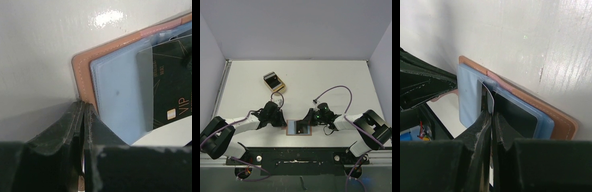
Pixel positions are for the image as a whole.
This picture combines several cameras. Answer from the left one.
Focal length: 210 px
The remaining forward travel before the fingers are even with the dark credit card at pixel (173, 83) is 3cm.
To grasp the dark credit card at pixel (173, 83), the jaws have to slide right.
